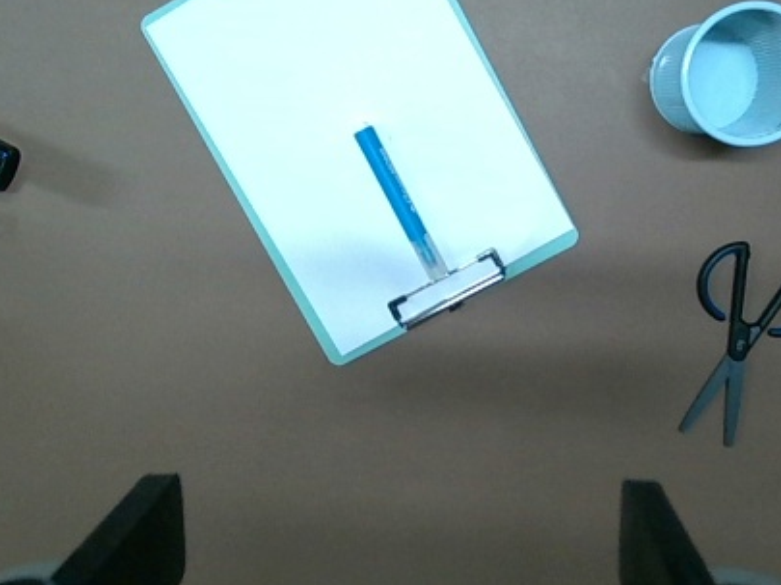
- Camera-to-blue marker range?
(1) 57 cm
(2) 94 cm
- (1)
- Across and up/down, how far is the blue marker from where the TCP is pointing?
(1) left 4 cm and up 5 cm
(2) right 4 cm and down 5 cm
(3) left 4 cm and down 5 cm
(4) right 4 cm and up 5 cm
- (1)
